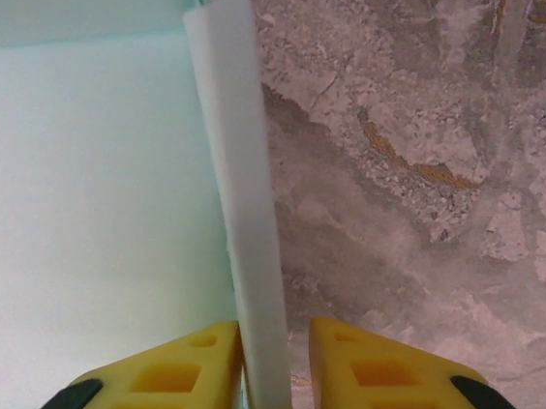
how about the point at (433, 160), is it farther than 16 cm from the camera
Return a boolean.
False
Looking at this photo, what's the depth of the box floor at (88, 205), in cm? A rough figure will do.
9 cm
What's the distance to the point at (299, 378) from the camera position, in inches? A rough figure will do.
4 in
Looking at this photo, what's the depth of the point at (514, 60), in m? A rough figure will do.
0.10 m
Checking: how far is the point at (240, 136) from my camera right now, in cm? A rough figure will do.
7 cm
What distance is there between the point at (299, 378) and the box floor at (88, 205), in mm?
77 mm
